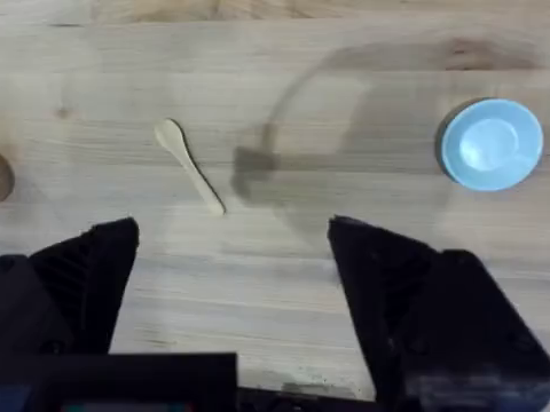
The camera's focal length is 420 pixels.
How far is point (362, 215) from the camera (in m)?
0.403
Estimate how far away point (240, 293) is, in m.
0.441
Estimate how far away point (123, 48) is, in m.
0.405
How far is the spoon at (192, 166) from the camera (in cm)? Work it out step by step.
Actual size ≈ 10.8 cm
Edges: (159, 122), (225, 209)
Size in the image = √((225 − 159)² + (209 − 122)²) = 109 px
Distance from the camera = focal length × actual size / size in the image = 420 × 10.8 / 109 = 41.6 cm
